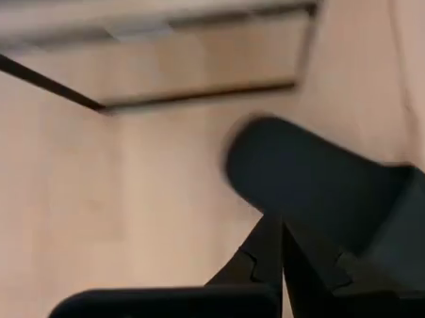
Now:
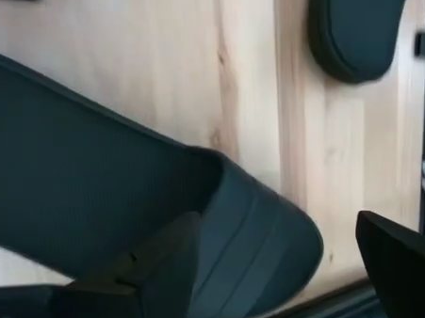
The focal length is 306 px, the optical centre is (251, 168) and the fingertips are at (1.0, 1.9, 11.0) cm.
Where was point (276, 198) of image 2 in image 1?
out of view
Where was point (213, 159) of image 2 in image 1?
[402, 171]
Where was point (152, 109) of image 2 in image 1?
[356, 140]
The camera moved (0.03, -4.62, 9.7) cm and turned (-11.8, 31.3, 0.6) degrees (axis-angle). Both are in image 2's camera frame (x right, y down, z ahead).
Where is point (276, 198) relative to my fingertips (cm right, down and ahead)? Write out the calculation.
In image 1: out of view, so can't triangulate
Depth ≈ 20.1 cm
Right of the camera = (x - centre x) · depth / focal length = (276 - 251) · 20.1 / 306 = 1.6 cm
Down from the camera = (y - centre y) · depth / focal length = (198 - 168) · 20.1 / 306 = 2.0 cm
Offset = (right, down, depth) - fingertips = (1.6, 2.0, 20.1) - (1.0, 1.9, 11.0) = (0.6, 0.1, 9.1) cm
Between the fingers? no
